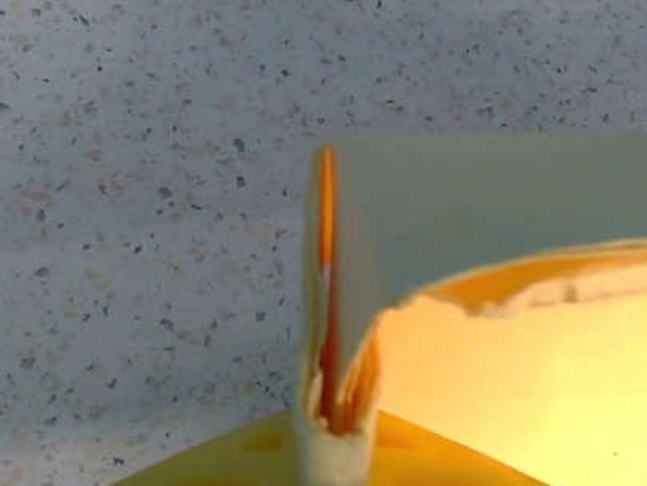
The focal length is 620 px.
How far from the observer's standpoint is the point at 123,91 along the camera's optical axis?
0.184 m

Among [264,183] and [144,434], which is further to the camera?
[264,183]

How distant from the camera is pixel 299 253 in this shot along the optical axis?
18.3cm

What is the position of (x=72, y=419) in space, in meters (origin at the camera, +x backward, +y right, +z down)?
(-0.159, -0.064, 0.045)

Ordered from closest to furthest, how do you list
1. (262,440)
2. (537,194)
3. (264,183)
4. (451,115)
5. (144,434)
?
(537,194)
(262,440)
(144,434)
(264,183)
(451,115)

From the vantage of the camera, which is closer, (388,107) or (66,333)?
(66,333)

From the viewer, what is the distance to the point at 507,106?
21.5 cm

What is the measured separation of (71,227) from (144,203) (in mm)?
21

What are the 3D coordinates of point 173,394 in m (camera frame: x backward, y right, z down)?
(-0.166, -0.040, 0.040)

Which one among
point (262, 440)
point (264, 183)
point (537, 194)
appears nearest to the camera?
point (537, 194)

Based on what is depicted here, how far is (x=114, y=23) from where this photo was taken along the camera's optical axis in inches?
7.44

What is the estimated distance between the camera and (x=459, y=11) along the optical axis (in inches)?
8.71

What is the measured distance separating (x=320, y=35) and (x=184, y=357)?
11.2cm

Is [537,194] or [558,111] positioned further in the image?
[558,111]

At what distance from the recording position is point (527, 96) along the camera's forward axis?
0.218 meters

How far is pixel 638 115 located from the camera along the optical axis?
228 millimetres

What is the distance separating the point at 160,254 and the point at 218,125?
0.143 feet

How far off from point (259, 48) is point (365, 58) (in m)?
0.036

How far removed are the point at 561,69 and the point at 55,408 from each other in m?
0.199

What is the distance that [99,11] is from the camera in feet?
0.619

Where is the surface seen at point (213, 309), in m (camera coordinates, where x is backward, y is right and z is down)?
(-0.174, -0.031, 0.018)

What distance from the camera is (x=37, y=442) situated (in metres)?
0.156

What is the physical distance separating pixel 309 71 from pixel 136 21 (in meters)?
0.056
